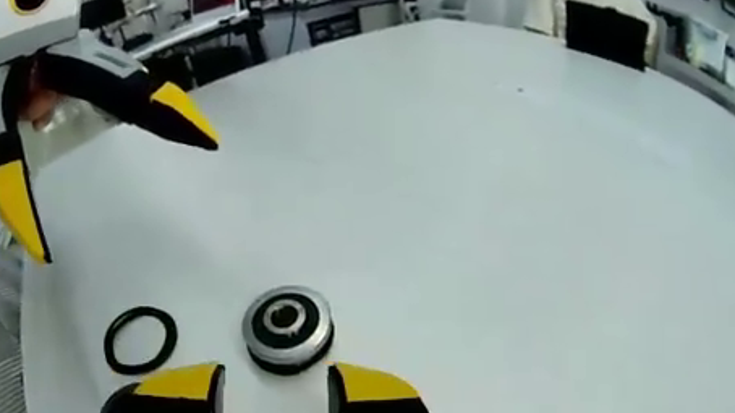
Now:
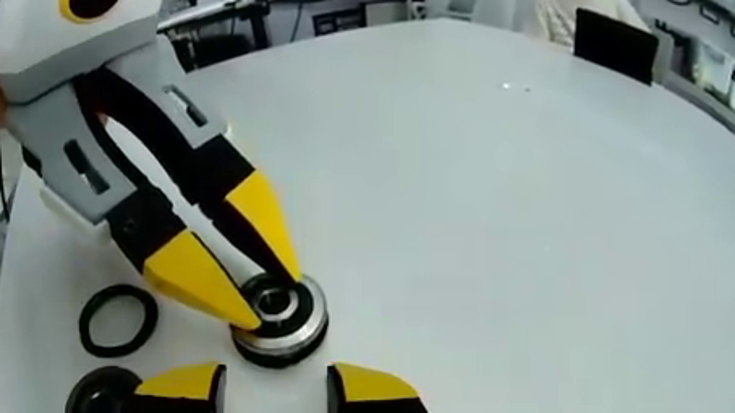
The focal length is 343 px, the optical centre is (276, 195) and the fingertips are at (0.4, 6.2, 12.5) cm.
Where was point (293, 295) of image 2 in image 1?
[300, 308]
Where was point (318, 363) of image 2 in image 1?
[323, 369]
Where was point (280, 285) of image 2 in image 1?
[288, 299]
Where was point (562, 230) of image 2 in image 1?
[558, 228]
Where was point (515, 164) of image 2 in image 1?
[512, 165]
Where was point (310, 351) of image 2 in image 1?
[318, 359]
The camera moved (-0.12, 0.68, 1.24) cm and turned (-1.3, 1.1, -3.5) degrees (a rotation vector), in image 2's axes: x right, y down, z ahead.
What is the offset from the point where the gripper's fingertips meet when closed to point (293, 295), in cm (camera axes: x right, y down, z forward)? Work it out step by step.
Same point in image 1: (300, 308)
Lens distortion: small
With the camera's turn undone = (300, 308) rotated by (1.3, -1.1, 3.5) degrees = (287, 300)
Shift in x = 287 - 293 = -6 px, too small to triangulate
Estimated depth ≈ 13.8 cm
Right of the camera ≈ 0.7 cm
Down from the camera ≈ 4.2 cm
From the fingertips = (right, down, depth) - fingertips = (0.7, 4.2, 13.8) - (0.4, 6.2, 12.5) = (0.3, -2.0, 1.3) cm
Between the fingers? no
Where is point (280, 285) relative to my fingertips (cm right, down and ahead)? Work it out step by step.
Same point in image 1: (288, 299)
Lens distortion: small
With the camera's turn undone = (288, 299) rotated by (1.3, -1.1, 3.5) degrees = (275, 291)
Shift in y = 291 - 285 = 6 px, too small to triangulate
Estimated depth ≈ 14.3 cm
Right of the camera ≈ 0.2 cm
Down from the camera ≈ 3.9 cm
From the fingertips = (right, down, depth) - fingertips = (0.2, 3.9, 14.3) - (0.4, 6.2, 12.5) = (-0.2, -2.3, 1.8) cm
Between the fingers? no
